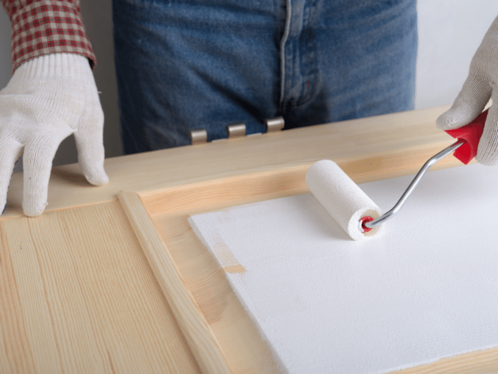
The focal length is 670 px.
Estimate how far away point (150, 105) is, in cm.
98.0
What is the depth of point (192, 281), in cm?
65.2
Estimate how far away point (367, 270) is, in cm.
65.2
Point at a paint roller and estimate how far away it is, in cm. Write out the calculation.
Position in the image: (360, 204)
Edges: (325, 209), (480, 138)
Apparent size = √((480 - 325)² + (209 - 138)²) = 170 px
True size ≈ 18.3 cm
Depth = focal length · true size / apparent size = 670 · 18.3 / 170 = 72.1 cm
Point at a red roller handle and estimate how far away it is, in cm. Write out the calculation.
Position in the image: (469, 138)
Edges: (459, 159), (487, 109)
Apparent size = √((487 - 459)² + (159 - 109)²) = 57 px
True size ≈ 6.4 cm
Depth = focal length · true size / apparent size = 670 · 6.4 / 57 = 75.2 cm
